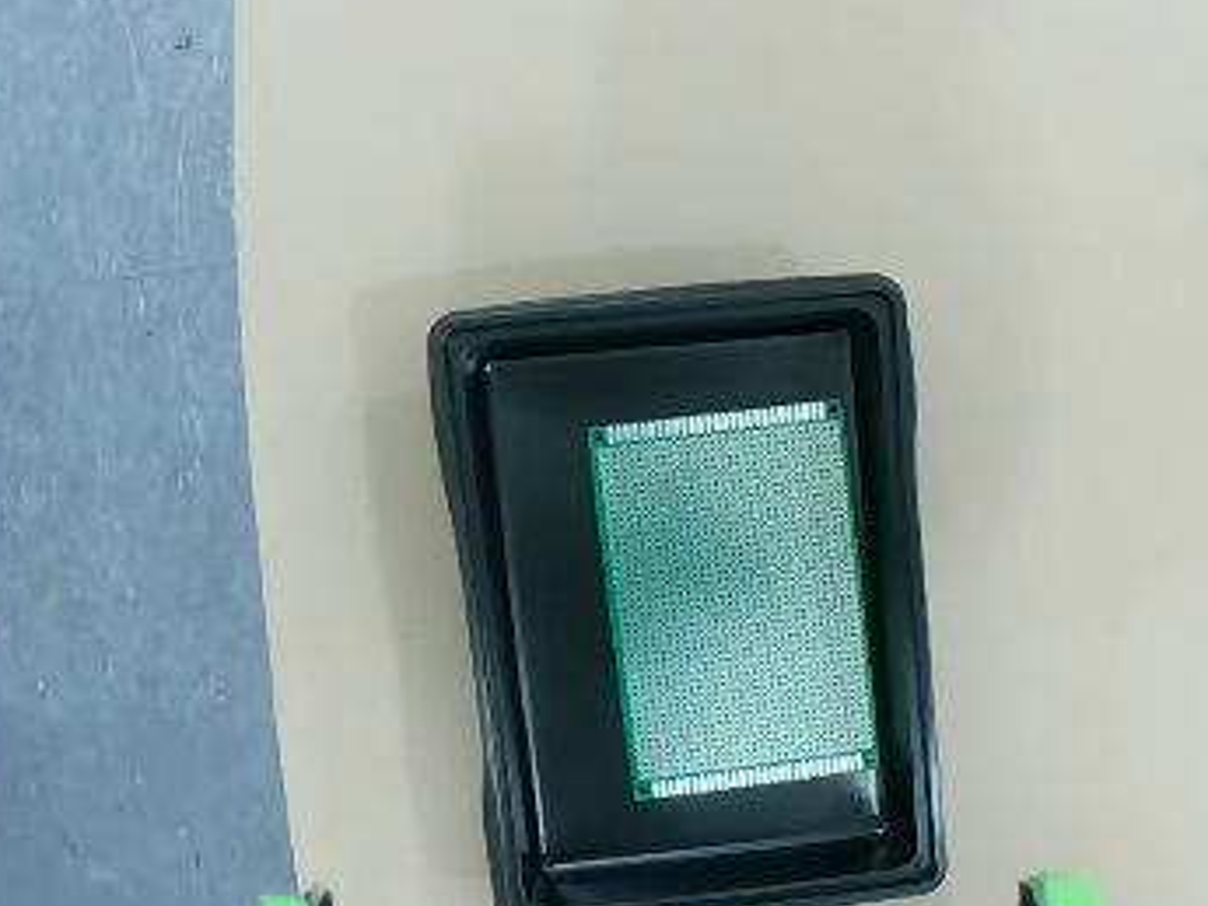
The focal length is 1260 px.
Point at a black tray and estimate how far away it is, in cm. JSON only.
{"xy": [533, 383], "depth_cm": 38.3}
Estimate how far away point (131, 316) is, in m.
1.225
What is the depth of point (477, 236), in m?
0.383
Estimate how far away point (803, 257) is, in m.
0.391
